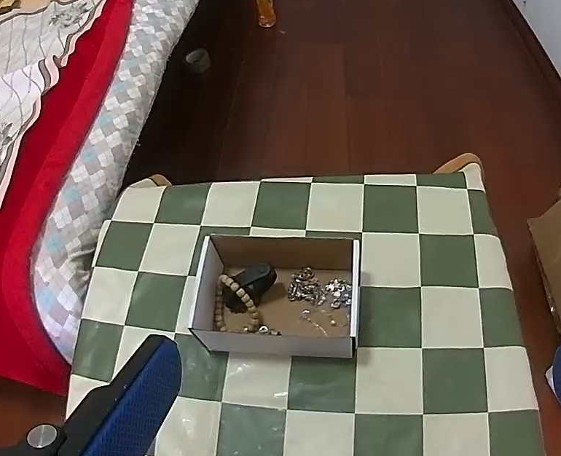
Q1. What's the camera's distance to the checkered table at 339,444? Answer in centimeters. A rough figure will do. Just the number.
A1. 45

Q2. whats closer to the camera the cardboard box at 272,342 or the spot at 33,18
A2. cardboard box at 272,342

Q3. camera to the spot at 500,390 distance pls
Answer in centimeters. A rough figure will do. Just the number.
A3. 45

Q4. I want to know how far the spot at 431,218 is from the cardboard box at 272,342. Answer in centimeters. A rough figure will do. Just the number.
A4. 28

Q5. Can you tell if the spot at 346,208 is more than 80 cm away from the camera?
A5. no

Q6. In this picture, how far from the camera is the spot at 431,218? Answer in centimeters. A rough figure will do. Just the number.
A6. 59

